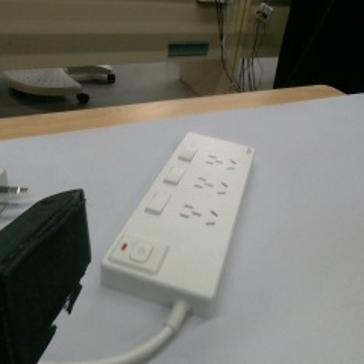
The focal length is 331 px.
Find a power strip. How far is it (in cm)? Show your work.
Position in the image: (187, 211)
Opposite edges: (138, 206), (233, 232)
Apparent size = sqrt((233 - 138)^2 + (232 - 206)^2) = 98 px
True size ≈ 8.5 cm
Depth = focal length * true size / apparent size = 331 * 8.5 / 98 = 28.7 cm
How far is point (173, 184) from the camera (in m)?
0.318
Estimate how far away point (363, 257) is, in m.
0.306
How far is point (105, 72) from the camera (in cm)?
205.2
